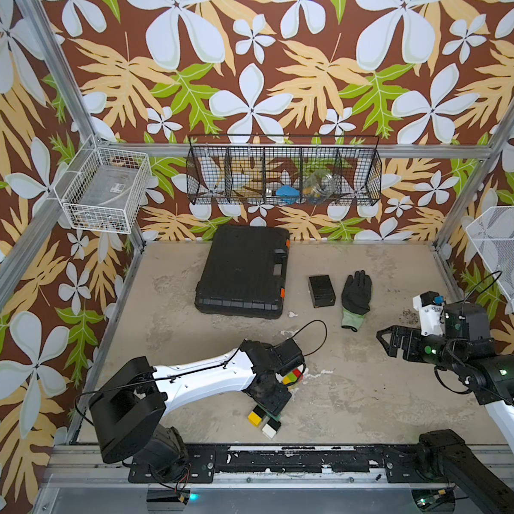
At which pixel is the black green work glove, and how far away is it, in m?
(356, 295), 1.059 m
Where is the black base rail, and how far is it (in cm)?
(170, 464), 64.3 cm
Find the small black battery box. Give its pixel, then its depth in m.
(323, 295), 1.013 m
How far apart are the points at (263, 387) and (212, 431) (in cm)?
30.4
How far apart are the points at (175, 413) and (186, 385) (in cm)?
42.7
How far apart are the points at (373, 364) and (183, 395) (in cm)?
63.4
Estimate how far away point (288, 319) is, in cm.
101.9
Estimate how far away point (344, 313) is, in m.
1.00
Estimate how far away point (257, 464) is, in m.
0.76
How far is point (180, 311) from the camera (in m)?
1.04
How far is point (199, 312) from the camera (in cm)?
101.8
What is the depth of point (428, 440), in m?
0.67
